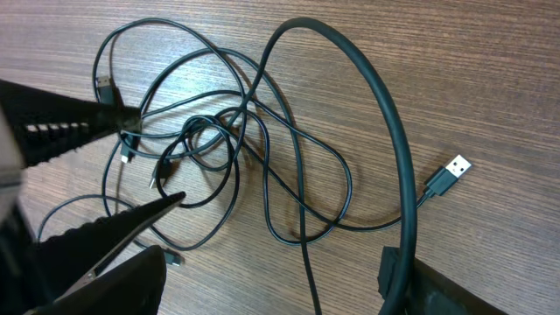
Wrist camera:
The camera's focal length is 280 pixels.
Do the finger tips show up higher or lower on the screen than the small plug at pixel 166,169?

lower

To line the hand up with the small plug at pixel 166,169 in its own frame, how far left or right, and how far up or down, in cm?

left 10.7 centimetres; down 5.3 centimetres

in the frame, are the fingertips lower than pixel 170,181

yes

